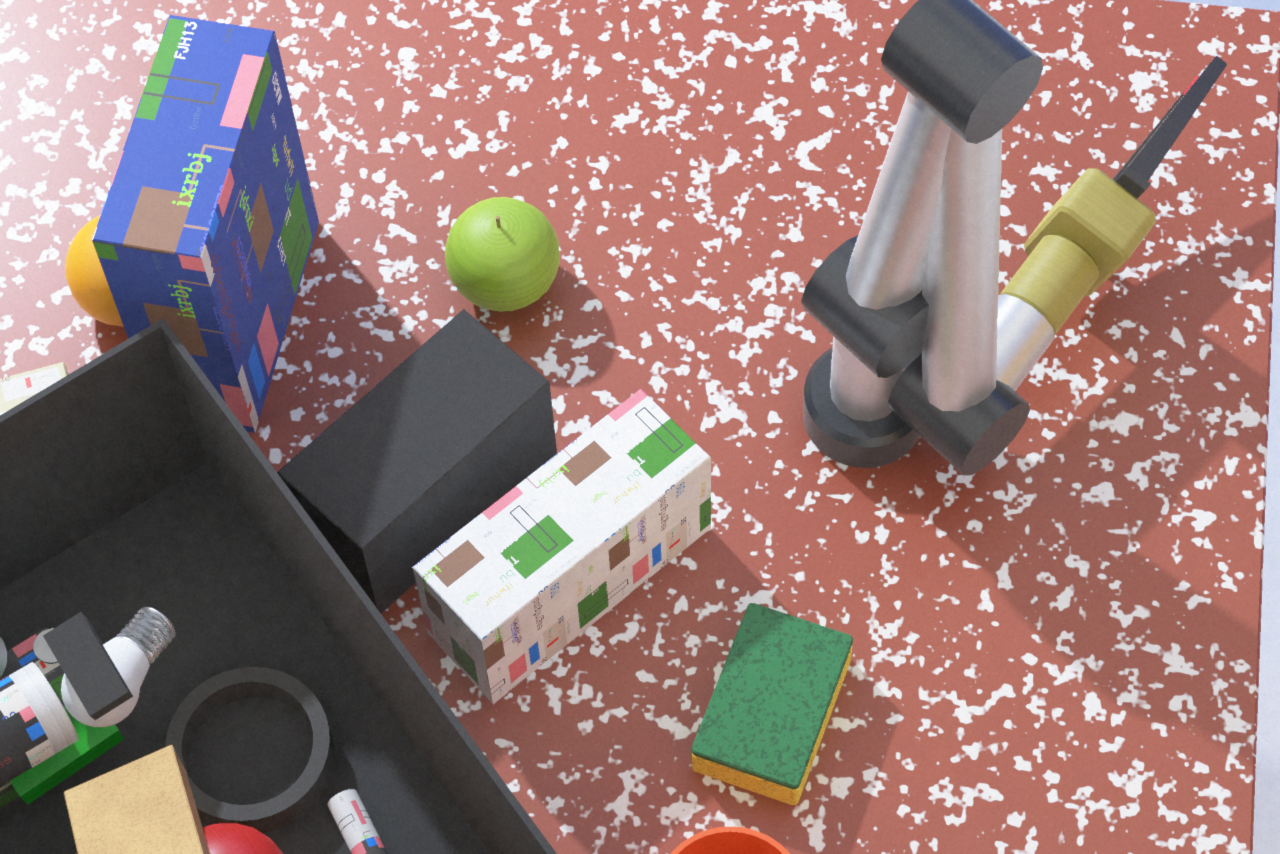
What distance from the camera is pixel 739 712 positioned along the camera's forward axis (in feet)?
5.307

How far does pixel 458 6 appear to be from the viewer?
6.224ft

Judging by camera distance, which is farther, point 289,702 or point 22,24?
point 22,24

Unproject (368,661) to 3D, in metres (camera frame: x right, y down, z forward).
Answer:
(-0.155, 0.134, 1.609)

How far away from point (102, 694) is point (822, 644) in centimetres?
41.2

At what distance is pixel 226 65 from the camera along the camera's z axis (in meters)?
1.624

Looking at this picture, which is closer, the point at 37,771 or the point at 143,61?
the point at 37,771

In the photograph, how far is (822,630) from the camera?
1.640 m

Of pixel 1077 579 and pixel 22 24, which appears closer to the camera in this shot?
pixel 1077 579

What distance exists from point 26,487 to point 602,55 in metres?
0.499

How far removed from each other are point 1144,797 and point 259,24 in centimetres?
77.9

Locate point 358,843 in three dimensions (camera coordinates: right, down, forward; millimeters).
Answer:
(-160, 236, 1598)

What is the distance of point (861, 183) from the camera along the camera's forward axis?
1823 mm

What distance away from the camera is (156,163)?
159.3 cm

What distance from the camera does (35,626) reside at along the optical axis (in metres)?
1.685

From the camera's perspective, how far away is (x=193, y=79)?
5.314 ft

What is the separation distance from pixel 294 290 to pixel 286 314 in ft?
0.062

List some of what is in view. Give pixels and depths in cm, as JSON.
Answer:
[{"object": "box", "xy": [212, 207], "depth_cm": 157.8}]
